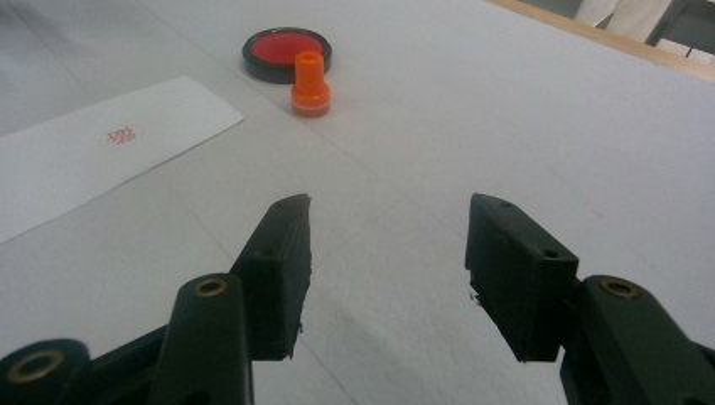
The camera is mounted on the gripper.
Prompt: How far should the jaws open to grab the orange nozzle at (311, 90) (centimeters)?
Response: 2.1

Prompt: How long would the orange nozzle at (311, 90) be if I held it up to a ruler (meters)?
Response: 0.041

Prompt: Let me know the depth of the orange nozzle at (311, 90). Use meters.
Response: 0.235

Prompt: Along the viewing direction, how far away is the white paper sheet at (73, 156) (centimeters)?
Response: 20.9

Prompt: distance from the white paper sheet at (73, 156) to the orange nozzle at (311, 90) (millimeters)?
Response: 144

